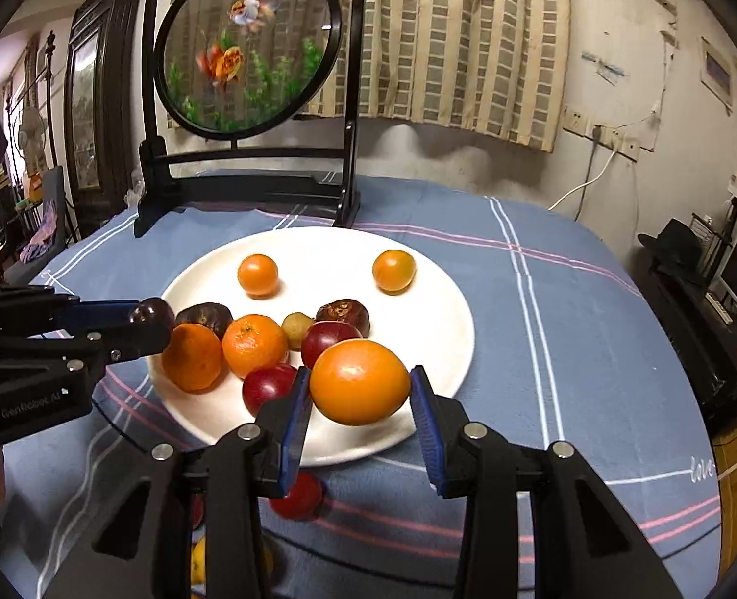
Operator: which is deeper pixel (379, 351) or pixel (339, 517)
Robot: pixel (339, 517)
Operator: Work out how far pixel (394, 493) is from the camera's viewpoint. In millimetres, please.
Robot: 147 mm
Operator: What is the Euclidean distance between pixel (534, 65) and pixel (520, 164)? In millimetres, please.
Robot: 352 mm
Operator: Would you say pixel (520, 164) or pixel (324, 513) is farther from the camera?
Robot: pixel (520, 164)
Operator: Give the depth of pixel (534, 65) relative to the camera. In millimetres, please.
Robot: 562 mm
